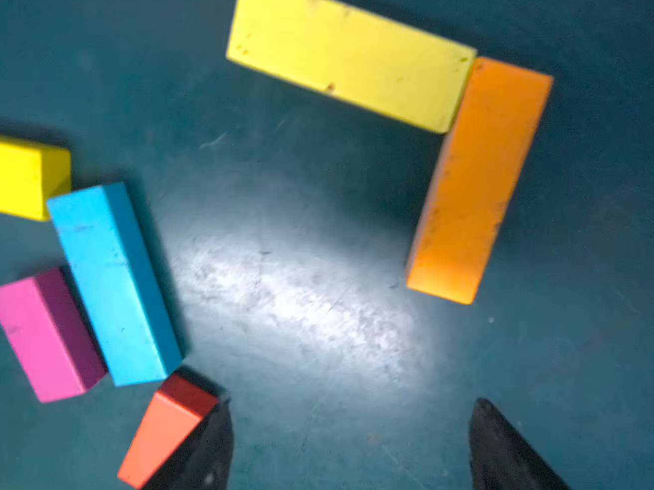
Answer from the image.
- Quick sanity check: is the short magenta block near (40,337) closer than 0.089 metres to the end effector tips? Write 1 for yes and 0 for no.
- 0
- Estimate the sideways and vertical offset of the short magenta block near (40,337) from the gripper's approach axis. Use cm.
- left: 15.0 centimetres, down: 2.5 centimetres
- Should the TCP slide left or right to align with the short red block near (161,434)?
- left
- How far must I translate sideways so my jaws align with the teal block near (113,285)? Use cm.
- left: 10.7 centimetres
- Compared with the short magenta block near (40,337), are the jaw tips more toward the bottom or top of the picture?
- bottom
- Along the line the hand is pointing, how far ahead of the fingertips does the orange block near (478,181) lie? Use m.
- around 0.065 metres
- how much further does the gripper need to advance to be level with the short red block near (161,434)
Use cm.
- around 4.9 centimetres
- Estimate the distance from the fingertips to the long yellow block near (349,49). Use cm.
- around 12.2 centimetres
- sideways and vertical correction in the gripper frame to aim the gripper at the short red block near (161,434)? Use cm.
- left: 9.3 centimetres, down: 7.1 centimetres
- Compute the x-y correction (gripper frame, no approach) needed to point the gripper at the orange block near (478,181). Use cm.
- right: 5.2 centimetres, up: 4.8 centimetres
